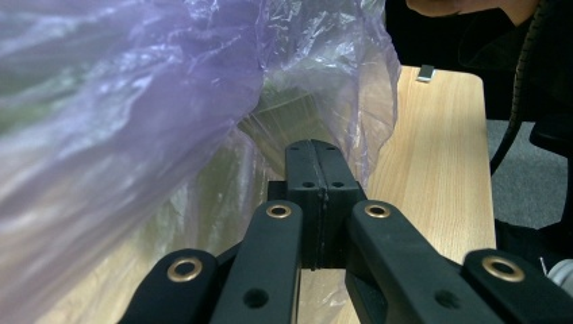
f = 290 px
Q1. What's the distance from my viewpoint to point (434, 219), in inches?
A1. 11.2 in

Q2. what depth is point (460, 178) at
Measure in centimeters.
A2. 32.2 cm

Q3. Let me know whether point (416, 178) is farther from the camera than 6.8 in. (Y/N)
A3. Y

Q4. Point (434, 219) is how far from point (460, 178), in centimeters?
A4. 7.1 cm

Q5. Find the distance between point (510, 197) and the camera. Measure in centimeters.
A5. 105.6 cm

